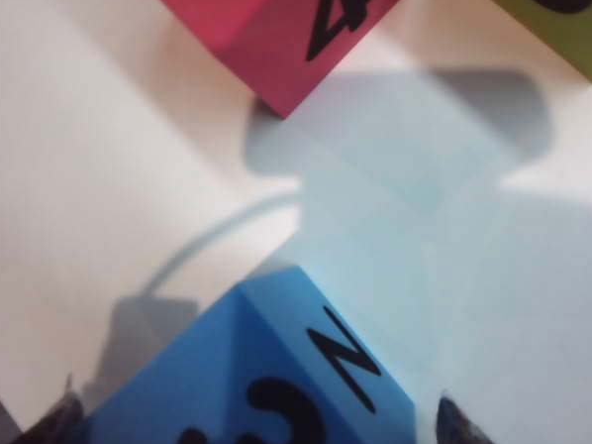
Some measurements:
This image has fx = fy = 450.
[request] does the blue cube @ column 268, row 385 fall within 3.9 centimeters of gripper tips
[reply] yes
